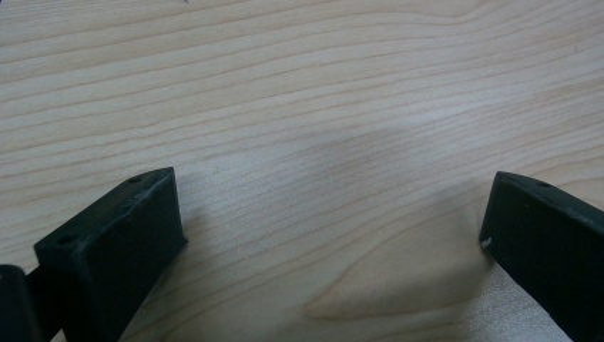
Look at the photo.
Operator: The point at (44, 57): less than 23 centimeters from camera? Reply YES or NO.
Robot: YES
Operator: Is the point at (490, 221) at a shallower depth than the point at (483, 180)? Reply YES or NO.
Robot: YES
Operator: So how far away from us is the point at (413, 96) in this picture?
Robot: 12.5 centimeters
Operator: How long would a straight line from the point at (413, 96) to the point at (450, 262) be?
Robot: 6.5 centimeters
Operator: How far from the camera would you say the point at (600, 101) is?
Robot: 12.7 centimeters
